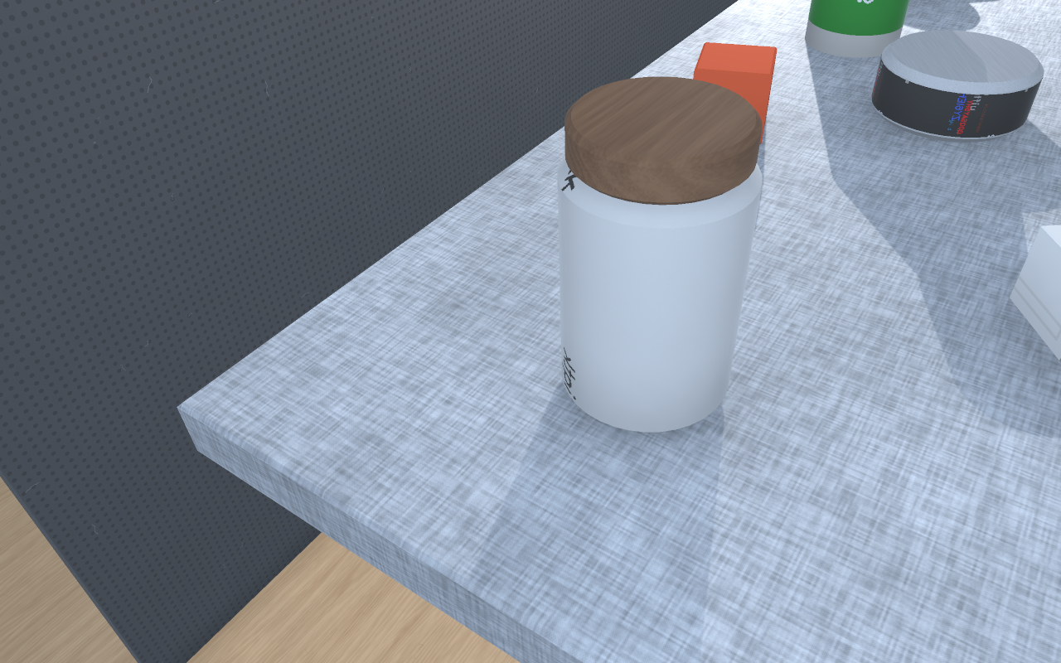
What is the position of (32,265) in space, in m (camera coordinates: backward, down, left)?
(-0.609, -0.050, 0.380)

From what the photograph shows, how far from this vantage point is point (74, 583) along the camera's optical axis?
3.266ft

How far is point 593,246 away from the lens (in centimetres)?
24.4

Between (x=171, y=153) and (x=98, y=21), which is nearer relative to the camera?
(x=98, y=21)

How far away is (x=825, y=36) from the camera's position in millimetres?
547

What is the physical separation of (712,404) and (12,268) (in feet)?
1.817

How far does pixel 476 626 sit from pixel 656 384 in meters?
0.100

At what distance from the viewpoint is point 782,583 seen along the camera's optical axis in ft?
0.802

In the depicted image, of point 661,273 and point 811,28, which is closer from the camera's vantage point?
point 661,273

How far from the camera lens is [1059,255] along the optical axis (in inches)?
12.15

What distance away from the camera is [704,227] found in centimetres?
23.1

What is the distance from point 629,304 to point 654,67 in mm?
347

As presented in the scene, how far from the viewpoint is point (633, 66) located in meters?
1.305

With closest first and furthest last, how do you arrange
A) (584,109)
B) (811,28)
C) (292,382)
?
(584,109) < (292,382) < (811,28)

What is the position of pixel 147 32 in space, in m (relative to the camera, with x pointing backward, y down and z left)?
(-0.620, -0.232, 0.297)

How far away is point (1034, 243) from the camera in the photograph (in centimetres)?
32.3

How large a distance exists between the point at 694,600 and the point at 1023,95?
35.6cm

